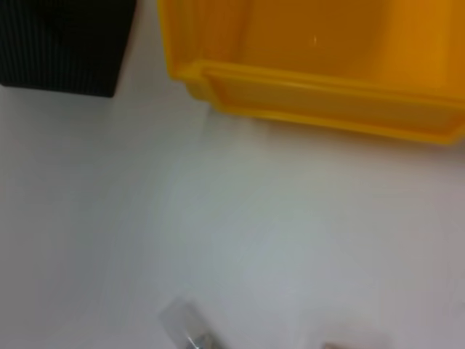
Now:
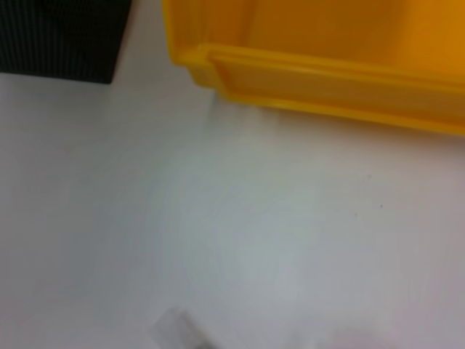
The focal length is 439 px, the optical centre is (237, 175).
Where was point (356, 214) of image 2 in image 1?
[344, 219]
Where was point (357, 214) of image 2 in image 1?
[345, 218]
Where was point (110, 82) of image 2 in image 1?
[112, 95]
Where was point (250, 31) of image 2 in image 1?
[243, 47]
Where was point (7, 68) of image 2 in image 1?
[12, 82]
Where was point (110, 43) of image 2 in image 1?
[110, 59]
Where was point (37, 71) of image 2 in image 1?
[41, 85]
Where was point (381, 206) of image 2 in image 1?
[368, 210]
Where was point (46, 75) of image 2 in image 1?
[50, 89]
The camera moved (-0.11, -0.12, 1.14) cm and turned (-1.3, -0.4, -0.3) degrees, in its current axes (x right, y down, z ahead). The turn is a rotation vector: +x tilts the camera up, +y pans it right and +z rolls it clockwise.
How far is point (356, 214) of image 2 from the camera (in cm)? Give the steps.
Same point in image 1: (344, 219)
Lens distortion: small
With the camera's turn undone = (344, 219) rotated by (1.3, 0.4, 0.3) degrees = (347, 210)
Disparity in x = 347 - 356 = -9 px, too small to triangulate
Depth ≈ 20.2 cm
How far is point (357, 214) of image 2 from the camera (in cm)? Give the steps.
Same point in image 1: (345, 218)
Lens distortion: small
With the camera's turn undone = (345, 218) rotated by (1.3, 0.4, 0.3) degrees = (348, 209)
Disparity in x = 348 - 357 = -9 px, too small to triangulate
Depth ≈ 20.2 cm
